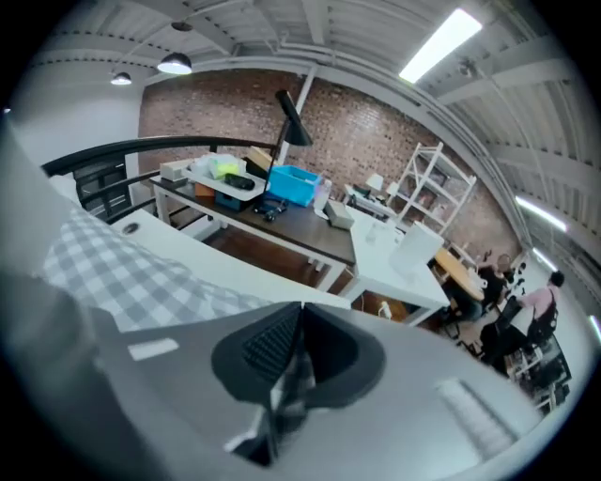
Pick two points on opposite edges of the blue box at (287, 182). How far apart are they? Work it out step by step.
True size ≈ 28.2 cm
Opposite edges: (271, 176), (315, 192)
Size in the image = √((315 - 271)² + (192 - 176)²) = 47 px
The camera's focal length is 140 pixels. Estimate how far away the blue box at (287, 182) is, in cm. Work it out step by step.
Distance from the camera = focal length × true size / size in the image = 140 × 28.2 / 47 = 84.0 cm
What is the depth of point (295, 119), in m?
0.47
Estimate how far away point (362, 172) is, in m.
2.30
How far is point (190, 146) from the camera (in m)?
0.80
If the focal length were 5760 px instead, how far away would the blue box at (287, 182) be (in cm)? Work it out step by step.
Distance from the camera = focal length × true size / size in the image = 5760 × 28.2 / 47 = 3456.0 cm
